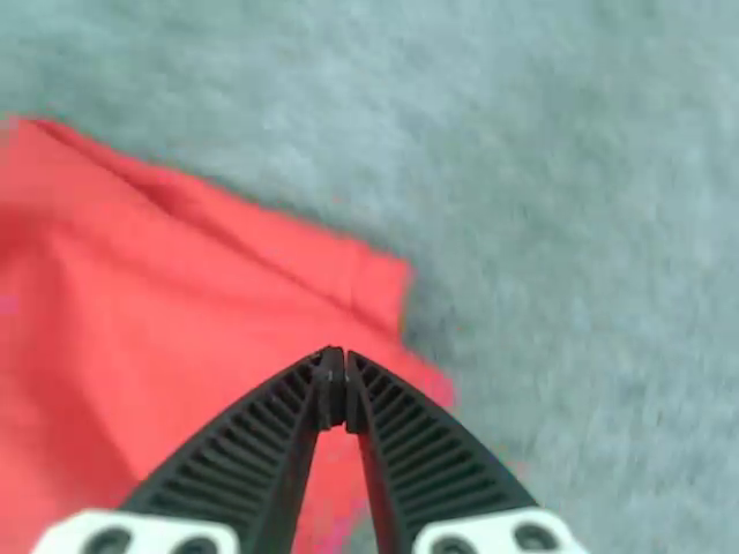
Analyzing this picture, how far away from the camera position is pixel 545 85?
0.208 m

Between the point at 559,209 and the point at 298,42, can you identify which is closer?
the point at 298,42

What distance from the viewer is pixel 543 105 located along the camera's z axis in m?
0.209

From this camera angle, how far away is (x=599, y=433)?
23.6cm

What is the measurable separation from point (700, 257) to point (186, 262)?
0.215 meters

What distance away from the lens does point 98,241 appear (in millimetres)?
193

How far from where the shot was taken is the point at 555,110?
210mm

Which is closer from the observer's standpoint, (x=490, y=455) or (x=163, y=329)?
(x=490, y=455)

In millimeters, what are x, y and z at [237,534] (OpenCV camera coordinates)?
(-21, 37, 75)

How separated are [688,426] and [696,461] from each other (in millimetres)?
19

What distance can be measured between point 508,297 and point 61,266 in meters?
0.174

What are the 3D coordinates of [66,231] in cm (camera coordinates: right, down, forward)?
(-11.4, -1.7, 19.0)

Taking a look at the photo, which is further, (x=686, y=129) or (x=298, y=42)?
(x=686, y=129)

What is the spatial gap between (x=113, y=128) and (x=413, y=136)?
0.111 m

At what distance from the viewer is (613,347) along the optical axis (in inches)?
9.05

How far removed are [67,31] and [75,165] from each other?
0.047m

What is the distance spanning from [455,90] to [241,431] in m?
0.157

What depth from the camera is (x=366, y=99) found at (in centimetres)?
19.9

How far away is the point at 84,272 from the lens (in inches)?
7.63

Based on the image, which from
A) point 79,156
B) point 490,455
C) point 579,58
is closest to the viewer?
point 490,455

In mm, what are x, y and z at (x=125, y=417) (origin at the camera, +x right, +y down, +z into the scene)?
(-100, 55, 205)

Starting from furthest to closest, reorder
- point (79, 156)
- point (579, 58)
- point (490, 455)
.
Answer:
1. point (579, 58)
2. point (79, 156)
3. point (490, 455)

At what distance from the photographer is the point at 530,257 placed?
0.218 meters
